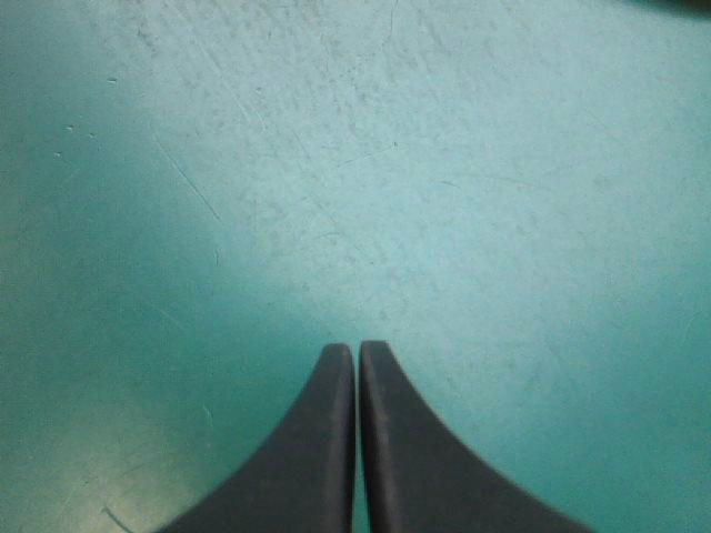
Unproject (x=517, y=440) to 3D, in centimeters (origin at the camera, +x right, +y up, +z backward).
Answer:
(7.3, -8.9, -24.4)

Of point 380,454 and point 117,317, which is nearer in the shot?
point 380,454

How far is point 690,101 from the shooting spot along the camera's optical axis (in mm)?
276

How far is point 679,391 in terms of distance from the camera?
0.823 ft

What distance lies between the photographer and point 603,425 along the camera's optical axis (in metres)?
0.25

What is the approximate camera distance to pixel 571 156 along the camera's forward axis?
0.883ft

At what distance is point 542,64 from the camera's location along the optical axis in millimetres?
277

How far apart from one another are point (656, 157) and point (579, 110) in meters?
0.04

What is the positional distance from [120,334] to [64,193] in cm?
7.1

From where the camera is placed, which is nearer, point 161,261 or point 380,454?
point 380,454

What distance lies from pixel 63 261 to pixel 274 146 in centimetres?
10.9

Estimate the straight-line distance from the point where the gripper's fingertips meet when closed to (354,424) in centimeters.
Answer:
1.6

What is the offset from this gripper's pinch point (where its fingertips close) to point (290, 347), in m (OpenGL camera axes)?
(-0.029, -0.017, -0.128)

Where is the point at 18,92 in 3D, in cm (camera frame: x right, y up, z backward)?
(-15.8, 7.0, -26.4)

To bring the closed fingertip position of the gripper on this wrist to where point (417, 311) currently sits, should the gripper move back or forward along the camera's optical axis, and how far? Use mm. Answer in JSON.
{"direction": "forward", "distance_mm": 133}

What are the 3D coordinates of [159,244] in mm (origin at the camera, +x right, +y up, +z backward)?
(-88, -3, -254)

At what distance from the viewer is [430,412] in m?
0.09

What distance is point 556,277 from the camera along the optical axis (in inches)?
10.16

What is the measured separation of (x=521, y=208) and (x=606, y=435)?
10.8 cm

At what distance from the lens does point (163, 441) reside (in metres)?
0.24

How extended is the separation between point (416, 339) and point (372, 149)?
0.09 metres

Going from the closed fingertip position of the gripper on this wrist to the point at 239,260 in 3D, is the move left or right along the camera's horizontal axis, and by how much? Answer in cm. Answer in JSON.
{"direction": "left", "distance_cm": 5.3}

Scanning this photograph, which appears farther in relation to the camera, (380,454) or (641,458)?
(641,458)

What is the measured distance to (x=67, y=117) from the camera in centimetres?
26.2

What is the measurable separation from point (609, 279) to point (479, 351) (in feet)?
0.23
